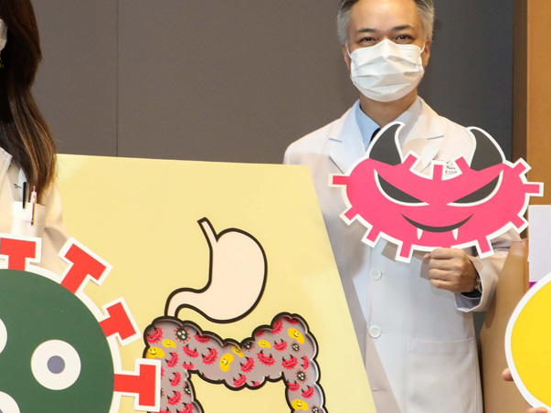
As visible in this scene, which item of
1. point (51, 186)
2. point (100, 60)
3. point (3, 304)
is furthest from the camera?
point (100, 60)

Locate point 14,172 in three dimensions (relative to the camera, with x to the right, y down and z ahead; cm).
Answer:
(-50, -7, 180)

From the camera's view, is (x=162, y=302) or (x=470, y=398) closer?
(x=162, y=302)

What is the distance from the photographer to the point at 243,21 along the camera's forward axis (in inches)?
139

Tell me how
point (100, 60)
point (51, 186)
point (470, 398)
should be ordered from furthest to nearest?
point (100, 60) > point (470, 398) > point (51, 186)

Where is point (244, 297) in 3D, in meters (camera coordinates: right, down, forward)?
(-0.06, 0.19, 1.95)

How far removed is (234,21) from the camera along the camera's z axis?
3.52 meters

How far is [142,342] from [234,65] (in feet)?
6.18

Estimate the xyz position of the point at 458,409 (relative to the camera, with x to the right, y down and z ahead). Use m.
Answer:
(0.48, 0.53, 2.33)

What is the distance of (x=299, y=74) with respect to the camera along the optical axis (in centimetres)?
361

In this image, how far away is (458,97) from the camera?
375cm

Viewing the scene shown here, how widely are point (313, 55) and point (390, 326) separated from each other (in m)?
1.57

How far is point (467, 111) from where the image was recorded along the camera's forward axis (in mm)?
3757

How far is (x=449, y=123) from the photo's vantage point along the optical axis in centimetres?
255

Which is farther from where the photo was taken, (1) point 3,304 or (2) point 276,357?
(2) point 276,357

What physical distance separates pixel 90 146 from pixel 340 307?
1674 millimetres

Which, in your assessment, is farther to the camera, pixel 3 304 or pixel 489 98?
pixel 489 98

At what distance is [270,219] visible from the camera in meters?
2.04

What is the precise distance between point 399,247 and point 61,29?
174 centimetres

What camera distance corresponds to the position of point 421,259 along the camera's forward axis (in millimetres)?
2310

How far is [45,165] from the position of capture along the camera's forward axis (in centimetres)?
181

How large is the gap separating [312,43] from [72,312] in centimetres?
233

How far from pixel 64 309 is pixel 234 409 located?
521mm
